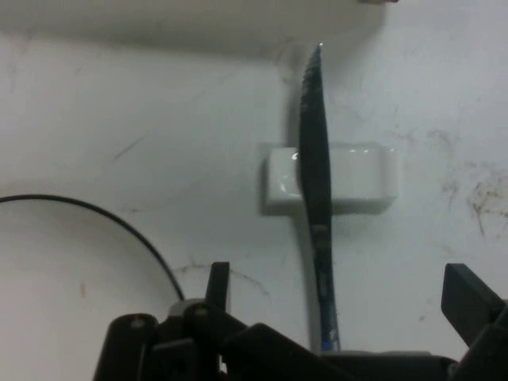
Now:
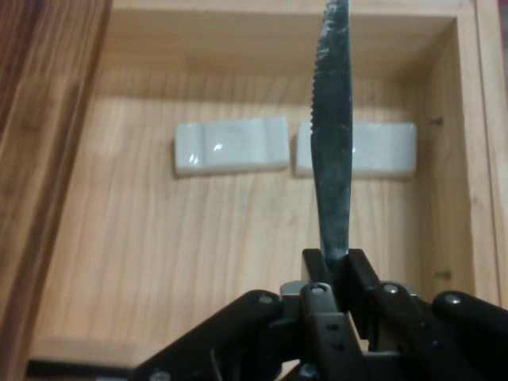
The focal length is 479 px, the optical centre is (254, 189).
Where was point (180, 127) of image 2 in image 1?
out of view
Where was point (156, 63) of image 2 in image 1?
out of view
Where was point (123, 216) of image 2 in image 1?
out of view
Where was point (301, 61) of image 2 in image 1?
out of view
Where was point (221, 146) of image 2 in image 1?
out of view
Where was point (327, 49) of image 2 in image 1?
moved
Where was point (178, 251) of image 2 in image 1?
out of view
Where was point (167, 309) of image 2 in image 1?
out of view
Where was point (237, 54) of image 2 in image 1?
out of view
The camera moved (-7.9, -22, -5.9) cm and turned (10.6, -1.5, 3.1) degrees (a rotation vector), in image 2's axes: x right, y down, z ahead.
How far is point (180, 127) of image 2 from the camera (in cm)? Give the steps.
Match in image 1: out of view, so can't triangulate
Estimated depth ≈ 44.0 cm
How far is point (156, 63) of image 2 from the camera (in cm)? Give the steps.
Match in image 1: out of view, so can't triangulate
Estimated depth ≈ 47.3 cm
